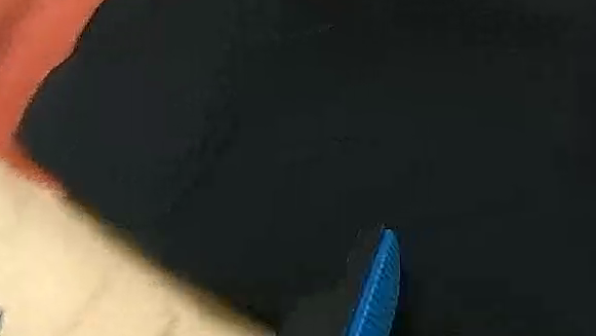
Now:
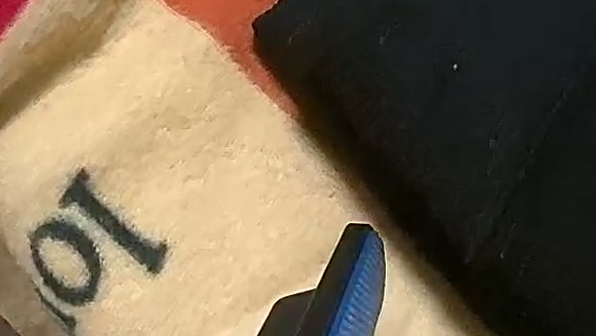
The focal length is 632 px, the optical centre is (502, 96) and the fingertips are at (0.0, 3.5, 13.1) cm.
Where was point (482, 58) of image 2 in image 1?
[155, 105]
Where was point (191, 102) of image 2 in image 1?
out of view
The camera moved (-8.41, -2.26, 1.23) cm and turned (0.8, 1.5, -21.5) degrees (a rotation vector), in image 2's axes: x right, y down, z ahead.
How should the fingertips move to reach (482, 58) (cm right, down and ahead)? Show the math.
Same point in image 1: (155, 105)
Lens distortion: too large to triangulate
Depth ≈ 13.5 cm
Right of the camera = (x - centre x) × depth / focal length = (482 - 502) × 13.5 / 632 = -0.4 cm
Down from the camera = (y - centre y) × depth / focal length = (58 - 96) × 13.5 / 632 = -0.8 cm
Offset = (right, down, depth) - fingertips = (-0.4, -0.8, 13.5) - (0.0, 3.5, 13.1) = (-0.4, -4.3, 0.4) cm
Is that point where the fingertips would close? no
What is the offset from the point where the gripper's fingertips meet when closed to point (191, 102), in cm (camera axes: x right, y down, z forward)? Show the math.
Same point in image 1: out of view, so can't triangulate
Depth ≈ 11.4 cm
Right of the camera ≈ -6.1 cm
Down from the camera ≈ 0.1 cm
Offset = (right, down, depth) - fingertips = (-6.1, 0.1, 11.4) - (0.0, 3.5, 13.1) = (-6.1, -3.4, -1.7) cm
Is that point where the fingertips would close? no
